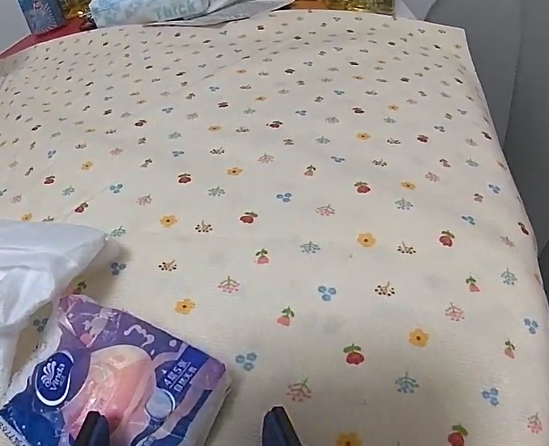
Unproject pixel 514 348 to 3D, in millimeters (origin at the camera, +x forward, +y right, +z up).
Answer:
(138, 96, -41)

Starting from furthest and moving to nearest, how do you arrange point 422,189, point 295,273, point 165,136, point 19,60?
point 19,60
point 165,136
point 422,189
point 295,273

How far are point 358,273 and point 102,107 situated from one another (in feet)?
0.785

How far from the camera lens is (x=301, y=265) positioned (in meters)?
0.169

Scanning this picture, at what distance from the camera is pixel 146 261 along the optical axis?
174mm

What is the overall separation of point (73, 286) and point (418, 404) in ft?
0.477

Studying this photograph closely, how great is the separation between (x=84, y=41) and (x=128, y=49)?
9.6cm

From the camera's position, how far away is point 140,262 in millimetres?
174

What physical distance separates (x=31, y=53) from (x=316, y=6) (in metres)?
0.379

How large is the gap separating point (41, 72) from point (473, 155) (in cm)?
43.7

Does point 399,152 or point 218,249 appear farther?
point 399,152

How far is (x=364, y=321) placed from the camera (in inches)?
5.86

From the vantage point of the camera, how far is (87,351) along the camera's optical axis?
121mm

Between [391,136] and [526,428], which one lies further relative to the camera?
[391,136]

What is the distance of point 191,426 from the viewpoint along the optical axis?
0.105 metres

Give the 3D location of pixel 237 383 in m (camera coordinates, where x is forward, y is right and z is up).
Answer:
(0.132, -0.011, -0.053)

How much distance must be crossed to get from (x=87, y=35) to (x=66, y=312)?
1.468ft

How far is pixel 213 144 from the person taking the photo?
0.789 ft

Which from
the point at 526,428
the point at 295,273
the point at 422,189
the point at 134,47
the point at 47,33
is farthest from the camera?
the point at 47,33

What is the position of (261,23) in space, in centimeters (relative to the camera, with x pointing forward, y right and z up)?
(41.1, -0.4, 21.4)

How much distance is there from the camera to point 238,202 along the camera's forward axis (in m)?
0.199

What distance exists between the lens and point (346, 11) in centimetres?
42.2
